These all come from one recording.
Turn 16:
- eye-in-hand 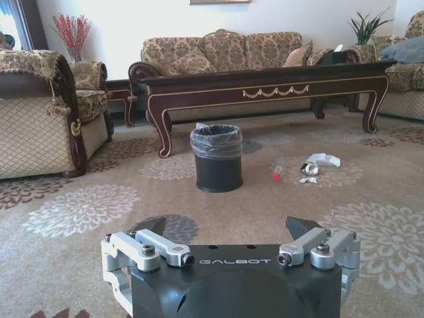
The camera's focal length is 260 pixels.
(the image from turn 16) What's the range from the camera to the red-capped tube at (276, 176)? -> 121 cm
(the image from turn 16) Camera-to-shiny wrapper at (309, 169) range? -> 127 cm
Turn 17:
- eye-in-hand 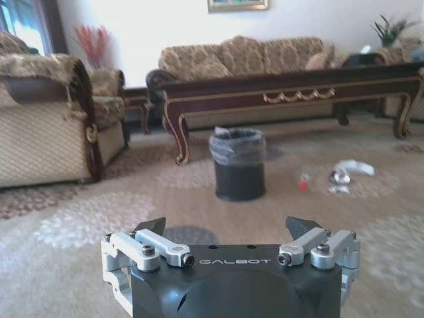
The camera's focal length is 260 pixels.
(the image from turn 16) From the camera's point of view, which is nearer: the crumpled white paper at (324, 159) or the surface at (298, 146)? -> The crumpled white paper at (324, 159)
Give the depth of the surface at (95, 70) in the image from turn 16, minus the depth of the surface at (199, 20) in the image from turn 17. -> -128 cm
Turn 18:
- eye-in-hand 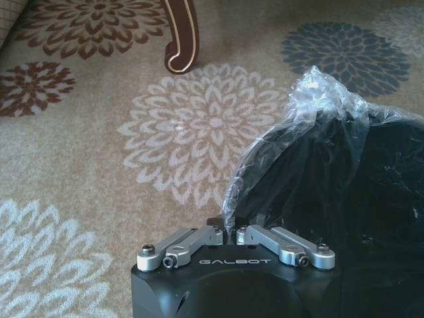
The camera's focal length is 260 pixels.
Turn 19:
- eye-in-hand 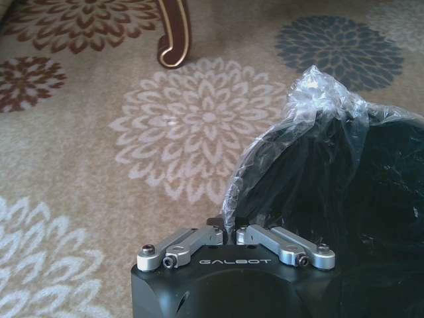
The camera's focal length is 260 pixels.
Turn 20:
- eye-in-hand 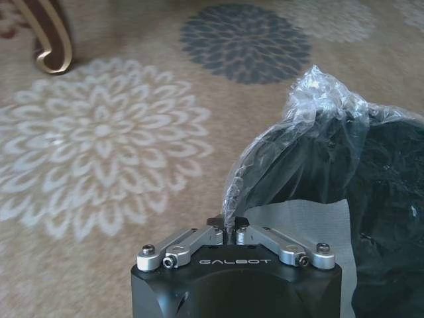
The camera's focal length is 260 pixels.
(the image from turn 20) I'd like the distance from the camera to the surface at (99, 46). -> 67 cm
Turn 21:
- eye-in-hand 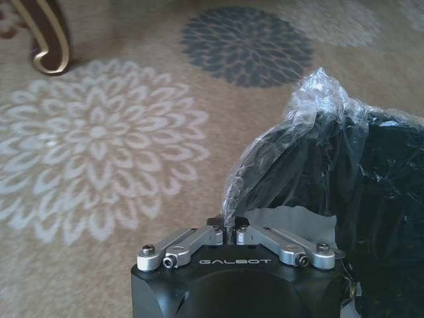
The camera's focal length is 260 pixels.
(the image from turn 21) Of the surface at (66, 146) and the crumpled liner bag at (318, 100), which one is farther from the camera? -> The surface at (66, 146)
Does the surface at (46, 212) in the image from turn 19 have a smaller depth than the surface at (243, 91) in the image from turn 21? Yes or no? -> Yes
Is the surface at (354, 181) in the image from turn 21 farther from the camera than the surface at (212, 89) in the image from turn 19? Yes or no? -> No
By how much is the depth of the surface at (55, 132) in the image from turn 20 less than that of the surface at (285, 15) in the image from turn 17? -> 290 cm
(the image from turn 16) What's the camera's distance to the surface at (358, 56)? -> 260 cm
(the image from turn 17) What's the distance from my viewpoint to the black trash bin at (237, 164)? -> 103 cm
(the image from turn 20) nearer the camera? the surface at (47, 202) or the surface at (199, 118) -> The surface at (47, 202)
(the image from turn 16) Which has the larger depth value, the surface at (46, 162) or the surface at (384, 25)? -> The surface at (384, 25)
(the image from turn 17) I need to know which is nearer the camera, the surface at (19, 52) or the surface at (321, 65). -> The surface at (19, 52)
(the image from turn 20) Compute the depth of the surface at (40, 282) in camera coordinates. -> 39 cm
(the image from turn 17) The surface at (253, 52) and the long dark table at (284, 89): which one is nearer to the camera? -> The long dark table at (284, 89)
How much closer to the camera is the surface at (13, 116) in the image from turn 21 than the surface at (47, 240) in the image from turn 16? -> 37 cm
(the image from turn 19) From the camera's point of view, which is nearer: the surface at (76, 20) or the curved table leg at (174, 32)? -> The curved table leg at (174, 32)
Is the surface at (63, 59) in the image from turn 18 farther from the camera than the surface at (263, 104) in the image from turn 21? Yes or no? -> Yes
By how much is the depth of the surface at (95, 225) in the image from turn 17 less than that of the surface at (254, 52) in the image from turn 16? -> 231 cm
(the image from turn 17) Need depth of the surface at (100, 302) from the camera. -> 62 cm
